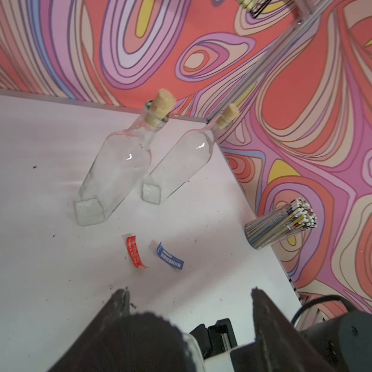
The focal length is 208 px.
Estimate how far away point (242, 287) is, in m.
0.541
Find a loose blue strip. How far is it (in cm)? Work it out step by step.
Position in the image: (170, 257)
Endpoints: (157, 247), (182, 269)
Span in pixels = √((182 − 157)² + (269 − 247)²) = 33 px
Real span ≈ 7.0 cm
Distance = focal length × real span ÷ span in pixels = 208 × 7.0 ÷ 33 = 44.1 cm
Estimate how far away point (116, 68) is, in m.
0.515
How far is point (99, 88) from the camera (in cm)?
53.8
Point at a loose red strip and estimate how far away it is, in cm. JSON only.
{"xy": [136, 256], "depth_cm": 40.9}
